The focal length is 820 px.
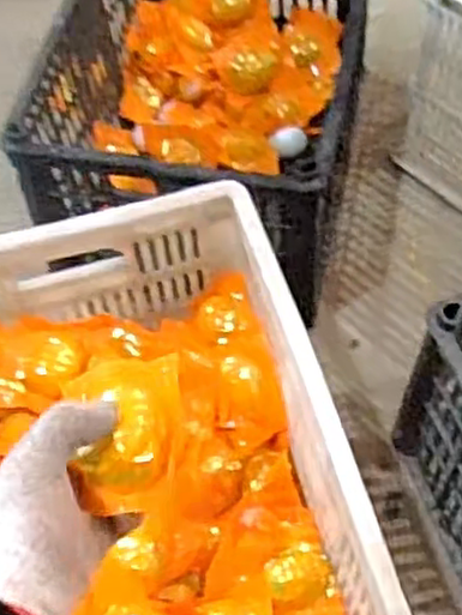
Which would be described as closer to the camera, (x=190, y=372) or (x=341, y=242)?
(x=190, y=372)

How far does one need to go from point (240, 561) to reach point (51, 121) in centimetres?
49.1

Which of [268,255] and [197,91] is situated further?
[197,91]

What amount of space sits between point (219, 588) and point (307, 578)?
71 millimetres

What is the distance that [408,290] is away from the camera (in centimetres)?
94.6

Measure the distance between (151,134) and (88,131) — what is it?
85mm

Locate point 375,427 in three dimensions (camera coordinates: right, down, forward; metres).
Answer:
(0.150, 0.125, 0.839)

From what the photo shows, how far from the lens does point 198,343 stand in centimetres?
76.2

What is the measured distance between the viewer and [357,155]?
1.054 metres

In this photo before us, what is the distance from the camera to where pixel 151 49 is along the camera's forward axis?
1039mm

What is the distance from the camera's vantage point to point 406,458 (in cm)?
81.5

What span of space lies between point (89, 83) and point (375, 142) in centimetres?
36.7

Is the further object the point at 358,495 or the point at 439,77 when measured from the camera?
the point at 439,77

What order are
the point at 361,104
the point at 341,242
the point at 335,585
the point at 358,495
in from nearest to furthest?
the point at 358,495 < the point at 335,585 < the point at 341,242 < the point at 361,104

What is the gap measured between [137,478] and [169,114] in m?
0.686

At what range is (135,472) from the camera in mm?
447

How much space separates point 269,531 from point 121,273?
0.258m

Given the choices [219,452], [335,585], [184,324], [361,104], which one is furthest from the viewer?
[361,104]

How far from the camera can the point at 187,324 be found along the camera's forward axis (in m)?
0.777

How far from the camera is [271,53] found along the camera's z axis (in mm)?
1020

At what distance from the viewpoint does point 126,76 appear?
3.425 ft

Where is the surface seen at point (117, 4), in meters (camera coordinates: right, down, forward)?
(-0.136, -0.363, 1.010)

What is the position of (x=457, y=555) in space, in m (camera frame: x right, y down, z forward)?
(0.214, 0.234, 0.750)
